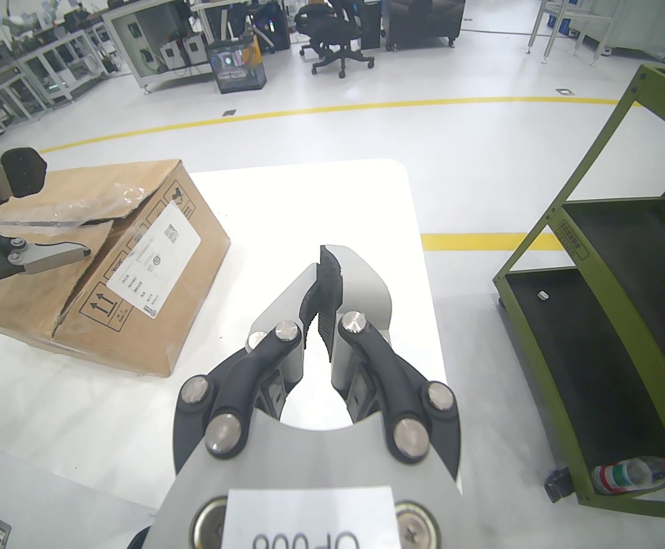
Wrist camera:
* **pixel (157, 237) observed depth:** 29.5 centimetres.
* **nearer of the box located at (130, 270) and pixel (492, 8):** The box located at (130, 270).
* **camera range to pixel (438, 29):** 254.0 centimetres.
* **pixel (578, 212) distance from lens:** 55.2 centimetres.
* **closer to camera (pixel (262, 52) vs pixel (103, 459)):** Pixel (103, 459).
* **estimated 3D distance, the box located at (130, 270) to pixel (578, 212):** 88.4 centimetres.
